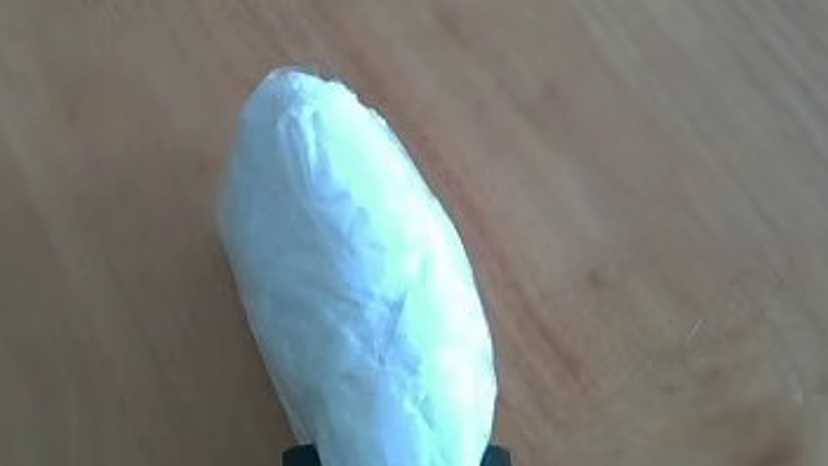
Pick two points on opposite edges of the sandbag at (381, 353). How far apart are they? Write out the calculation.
Actual size ≈ 4.1 cm
Endpoints: (274, 384), (487, 323)
Size in the image = √((487 - 274)² + (384 - 323)²) = 222 px
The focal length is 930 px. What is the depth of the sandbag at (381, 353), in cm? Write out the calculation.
Depth = focal length × actual size / size in the image = 930 × 4.1 / 222 = 17.2 cm
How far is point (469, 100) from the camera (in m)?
0.242
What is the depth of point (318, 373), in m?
0.163
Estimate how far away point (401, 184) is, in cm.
17.4
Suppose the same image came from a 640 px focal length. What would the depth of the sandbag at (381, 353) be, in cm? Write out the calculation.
Depth = focal length × actual size / size in the image = 640 × 4.1 / 222 = 11.8 cm
